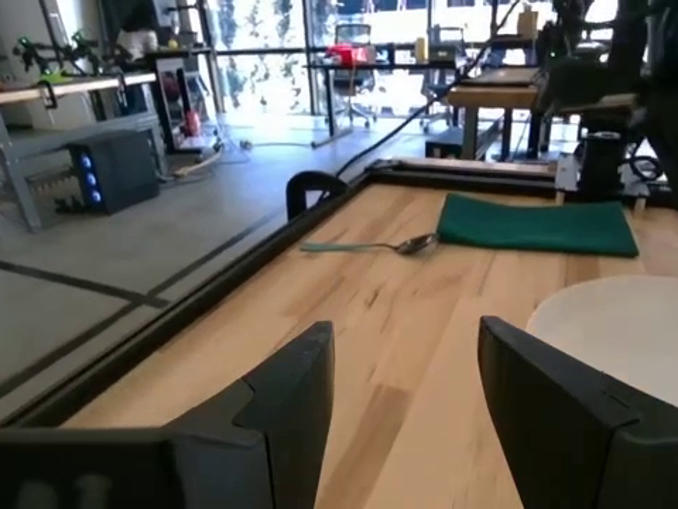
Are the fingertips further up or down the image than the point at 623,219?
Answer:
The fingertips are further down in the image.
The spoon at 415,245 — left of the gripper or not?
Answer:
No
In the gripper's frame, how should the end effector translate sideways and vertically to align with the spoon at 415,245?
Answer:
You'd move 5 centimeters right and 12 centimeters down.
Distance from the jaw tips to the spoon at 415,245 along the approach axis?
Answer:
The spoon at 415,245 is 43 centimeters ahead.
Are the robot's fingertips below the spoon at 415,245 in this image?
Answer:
Yes.
